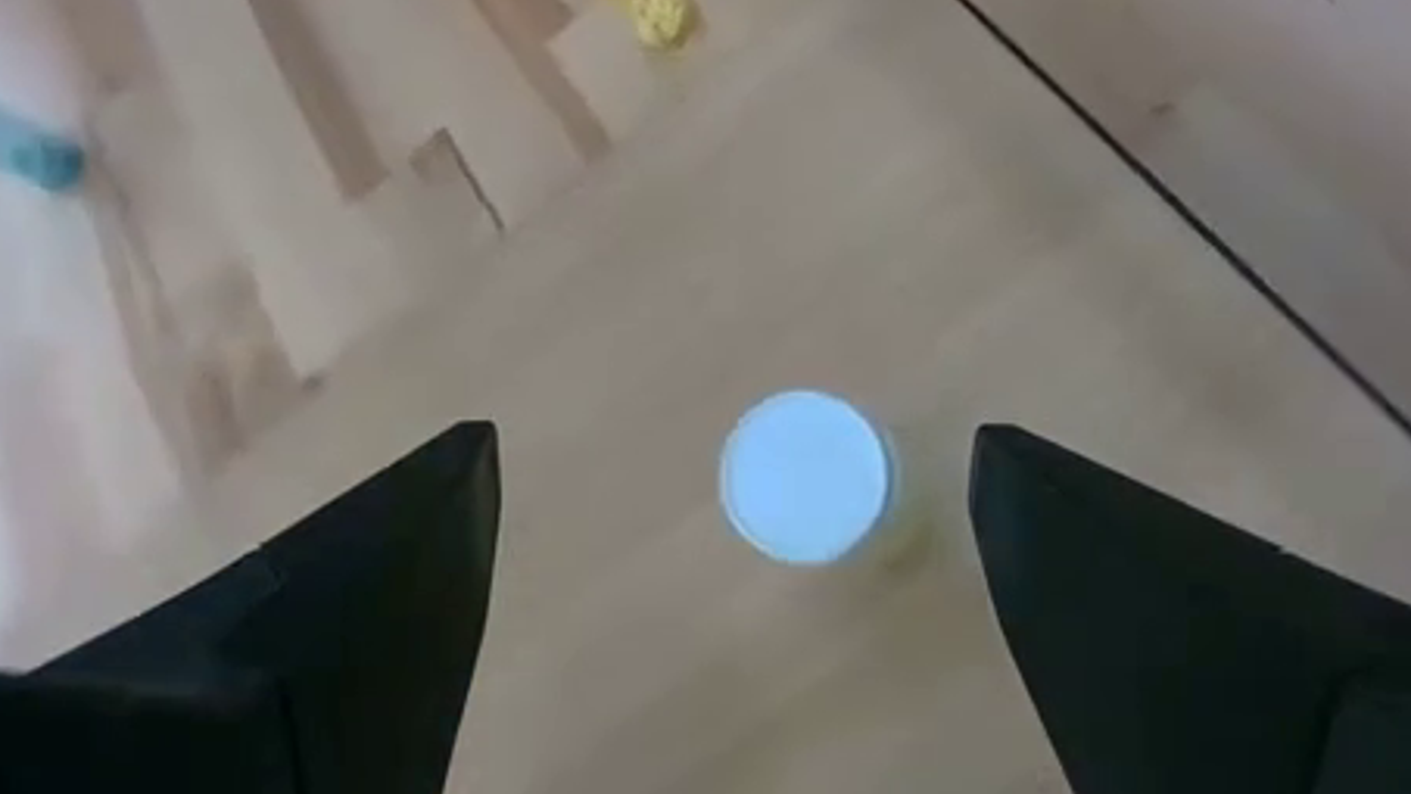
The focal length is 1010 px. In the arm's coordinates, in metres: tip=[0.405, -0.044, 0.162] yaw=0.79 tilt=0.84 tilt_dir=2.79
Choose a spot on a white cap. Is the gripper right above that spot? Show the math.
White cap: at (811, 477)
Going straight down, the gripper lands at: (847, 528)
Gap right in the image ≈ -0.005 m
Gap up in the image ≈ 0.008 m
Image right, in the arm's axes = (cos(yaw), sin(yaw)) = (cos(0.79), sin(0.79)) = (0.704, 0.710)
Image up, in the arm's axes = (-sin(yaw), cos(yaw)) = (-0.710, 0.704)
Move = gap right * image right + gap up * image up = -0.005 * (0.704, 0.710) + 0.008 * (-0.710, 0.704) = (-0.009, 0.002) m
Target = tip + move = (0.405, -0.044) + (-0.009, 0.002) = (0.396, -0.042) m
Length of the move = sqrt((-0.009)^2 + 0.002^2) = 0.009 m
Lined up (within 0.02 m)? 0.009 < 0.02, so yes
